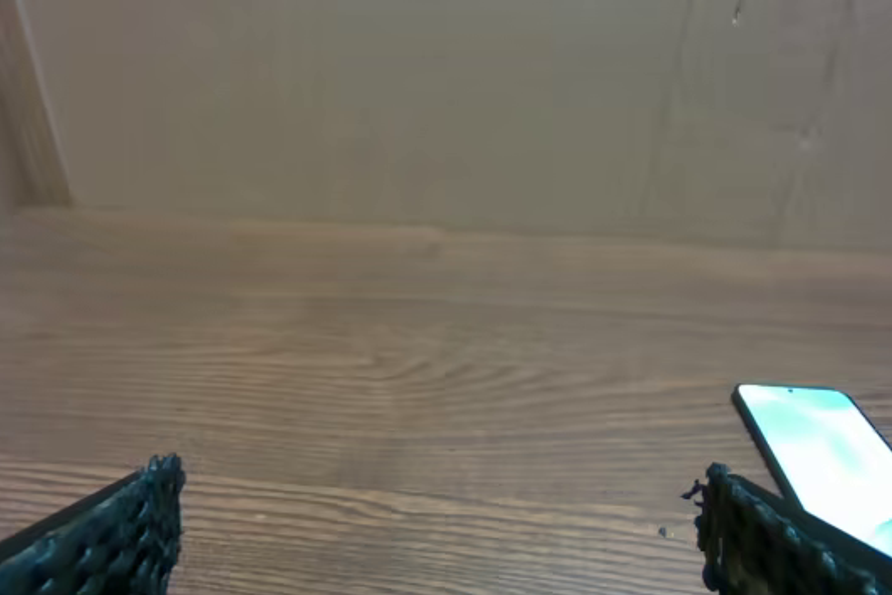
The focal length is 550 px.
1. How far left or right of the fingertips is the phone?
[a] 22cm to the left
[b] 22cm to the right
[b] 22cm to the right
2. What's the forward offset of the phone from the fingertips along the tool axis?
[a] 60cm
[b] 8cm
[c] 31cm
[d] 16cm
[d] 16cm
